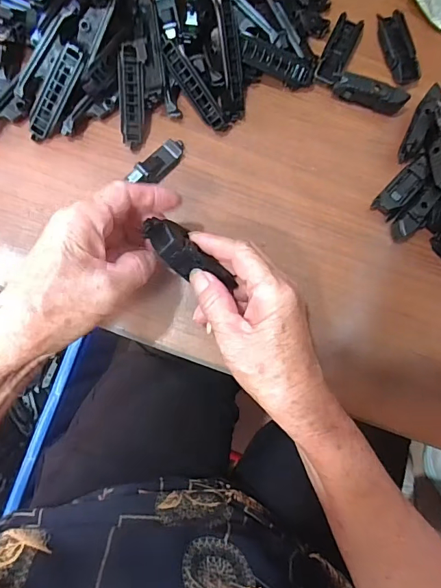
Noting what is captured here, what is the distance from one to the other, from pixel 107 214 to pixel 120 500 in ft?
0.853

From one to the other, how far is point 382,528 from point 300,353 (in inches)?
4.72

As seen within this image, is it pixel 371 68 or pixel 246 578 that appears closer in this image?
pixel 246 578

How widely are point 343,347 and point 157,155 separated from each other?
0.725 ft

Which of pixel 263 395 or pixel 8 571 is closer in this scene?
pixel 263 395

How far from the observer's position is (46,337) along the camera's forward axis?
22.0cm

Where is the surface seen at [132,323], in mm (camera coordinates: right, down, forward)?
(-71, 24, 336)

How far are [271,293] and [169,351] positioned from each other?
0.383ft

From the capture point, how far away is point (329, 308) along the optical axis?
34.5 cm

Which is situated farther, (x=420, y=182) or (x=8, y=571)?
(x=420, y=182)

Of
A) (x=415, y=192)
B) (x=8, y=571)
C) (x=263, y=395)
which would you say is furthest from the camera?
(x=415, y=192)

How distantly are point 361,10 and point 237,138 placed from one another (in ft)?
0.530

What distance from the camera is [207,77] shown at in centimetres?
34.3

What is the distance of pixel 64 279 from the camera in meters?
0.223

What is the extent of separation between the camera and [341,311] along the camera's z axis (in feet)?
1.135

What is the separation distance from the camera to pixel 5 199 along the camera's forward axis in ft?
1.116

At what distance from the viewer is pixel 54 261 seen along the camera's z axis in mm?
224

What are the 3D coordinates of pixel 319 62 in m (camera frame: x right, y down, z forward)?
(0.085, -0.199, 0.353)

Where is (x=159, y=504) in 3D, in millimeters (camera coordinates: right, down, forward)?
(-52, 179, 356)

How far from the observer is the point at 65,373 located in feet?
2.009

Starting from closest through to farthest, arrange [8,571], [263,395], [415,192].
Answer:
1. [263,395]
2. [8,571]
3. [415,192]

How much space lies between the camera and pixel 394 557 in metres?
0.260

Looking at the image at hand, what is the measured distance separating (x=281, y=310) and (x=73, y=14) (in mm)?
276
